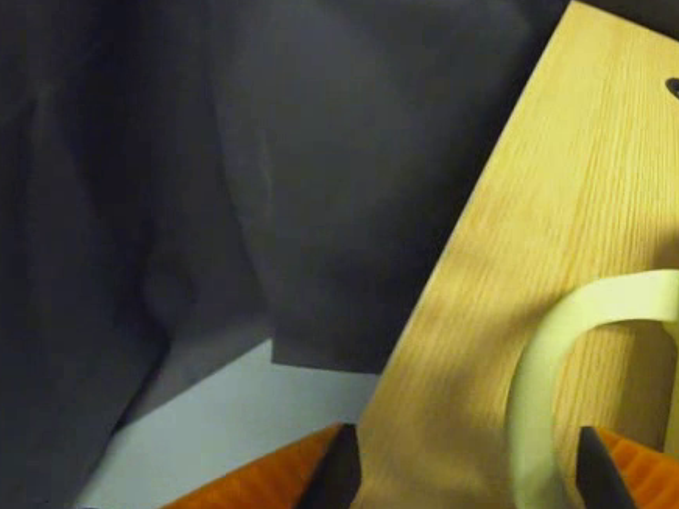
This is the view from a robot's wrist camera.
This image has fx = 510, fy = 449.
The z-distance from the camera to the point at column 295, row 391 is 87.8 cm.
Going straight from the point at column 513, row 217 to the point at column 368, row 21 covers 40.3 cm.
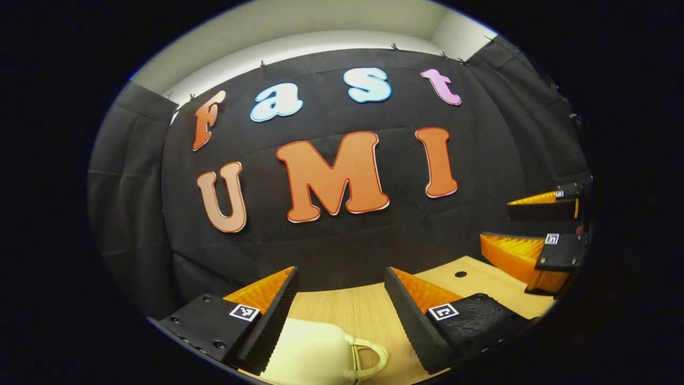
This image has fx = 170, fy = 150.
The z-distance from the camera to the wooden table located at column 363, row 310 is 51.6 cm.
Going straight from the point at column 398, row 109 to the point at column 223, row 196 covers 88.9 cm.
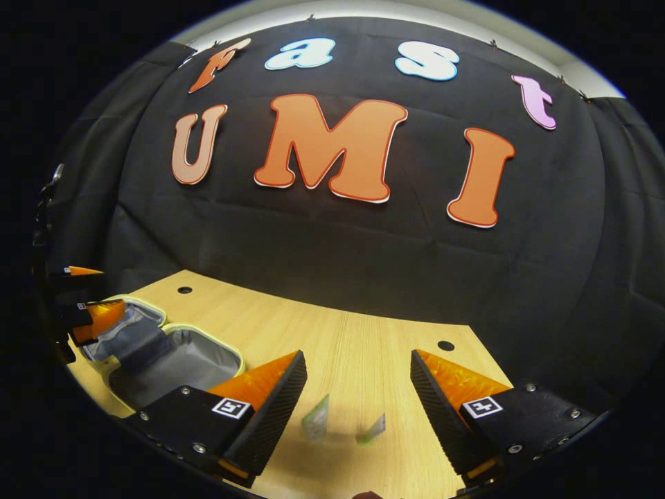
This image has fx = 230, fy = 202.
The z-distance from the camera to the point at column 250, row 148 is 53.3 cm.
Going straight from the suitcase located at column 187, row 356 to the point at column 170, row 212 covers 59.8 cm.
